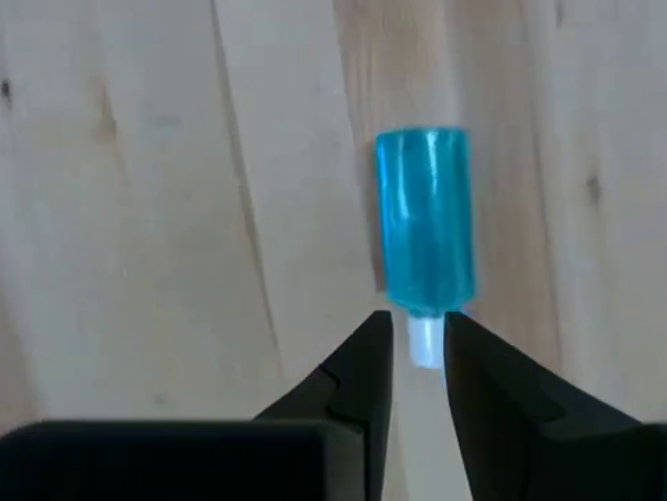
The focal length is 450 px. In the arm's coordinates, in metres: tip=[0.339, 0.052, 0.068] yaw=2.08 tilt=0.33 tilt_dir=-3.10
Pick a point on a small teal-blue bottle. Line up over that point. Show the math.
Small teal-blue bottle: pixel (423, 155)
Spot straight below the gripper: (373, 283)
Error right in the picture ≈ 0.015 m
Error up in the picture ≈ 0.050 m
Picture right, in the arm's axes = (cos(yaw), sin(yaw)) = (cos(2.08), sin(2.08)) = (-0.487, 0.873)
Picture up, in the arm's axes = (-sin(yaw), cos(yaw)) = (-0.873, -0.487)
Move = error right * picture right + error up * picture up = 0.015 * (-0.487, 0.873) + 0.050 * (-0.873, -0.487) = (-0.051, -0.011) m
New position = tip + move = (0.339, 0.052) + (-0.051, -0.011) = (0.288, 0.041) m
Length of the move = sqrt((-0.051)^2 + (-0.011)^2) = 0.052 m
Already lined up (within 0.02 m)? 0.052 >= 0.02, so no
